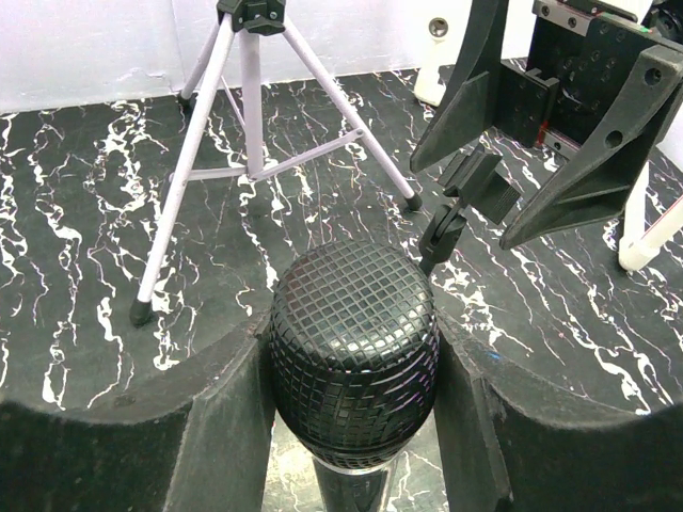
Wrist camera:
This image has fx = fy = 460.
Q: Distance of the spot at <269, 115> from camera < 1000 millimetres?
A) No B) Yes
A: B
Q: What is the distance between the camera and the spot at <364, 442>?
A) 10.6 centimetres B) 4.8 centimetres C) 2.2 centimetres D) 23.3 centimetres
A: A
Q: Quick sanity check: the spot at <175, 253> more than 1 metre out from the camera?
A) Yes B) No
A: B
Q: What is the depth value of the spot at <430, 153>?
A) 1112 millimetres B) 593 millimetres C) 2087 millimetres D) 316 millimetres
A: D
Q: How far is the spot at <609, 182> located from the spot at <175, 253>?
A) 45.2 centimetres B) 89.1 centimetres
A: A
